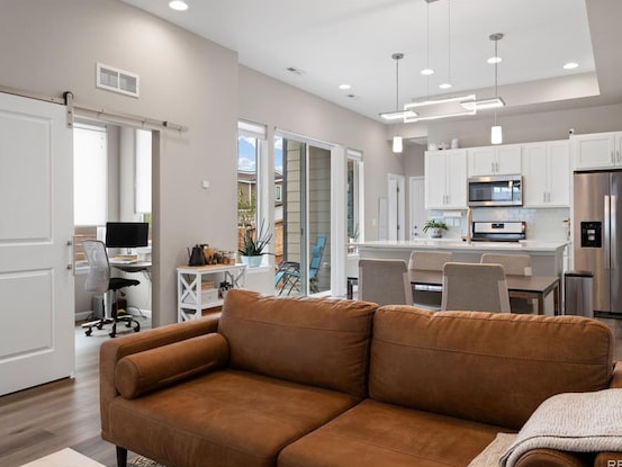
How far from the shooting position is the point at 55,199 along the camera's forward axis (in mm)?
3630

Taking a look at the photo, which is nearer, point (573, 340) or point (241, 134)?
point (573, 340)

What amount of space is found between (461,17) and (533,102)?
2.79 m

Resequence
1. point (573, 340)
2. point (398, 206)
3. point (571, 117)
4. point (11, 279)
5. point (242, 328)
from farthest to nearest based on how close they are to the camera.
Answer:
point (398, 206), point (571, 117), point (11, 279), point (242, 328), point (573, 340)

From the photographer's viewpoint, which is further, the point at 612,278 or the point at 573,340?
the point at 612,278

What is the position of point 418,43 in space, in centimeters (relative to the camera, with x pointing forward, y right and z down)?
(509, 118, -207)

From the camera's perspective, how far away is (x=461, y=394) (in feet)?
5.70

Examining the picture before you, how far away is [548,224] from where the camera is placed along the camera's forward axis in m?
7.13

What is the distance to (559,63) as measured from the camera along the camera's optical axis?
5785 millimetres

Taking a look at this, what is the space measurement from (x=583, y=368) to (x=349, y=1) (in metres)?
3.66

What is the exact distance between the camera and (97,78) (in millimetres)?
3957

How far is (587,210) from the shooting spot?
240 inches

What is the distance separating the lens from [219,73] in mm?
5149

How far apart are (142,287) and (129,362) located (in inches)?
179

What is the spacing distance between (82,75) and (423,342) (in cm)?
350

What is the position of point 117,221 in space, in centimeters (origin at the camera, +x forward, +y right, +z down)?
(663, -271, -17)

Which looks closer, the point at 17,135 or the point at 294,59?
the point at 17,135

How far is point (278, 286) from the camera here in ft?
23.6

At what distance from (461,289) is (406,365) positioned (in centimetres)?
136

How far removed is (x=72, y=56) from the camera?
149 inches

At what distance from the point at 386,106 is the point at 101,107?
4.94 m

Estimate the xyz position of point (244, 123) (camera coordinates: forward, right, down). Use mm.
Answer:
(5922, -835, -1389)

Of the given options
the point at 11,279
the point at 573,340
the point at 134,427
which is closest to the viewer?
the point at 573,340
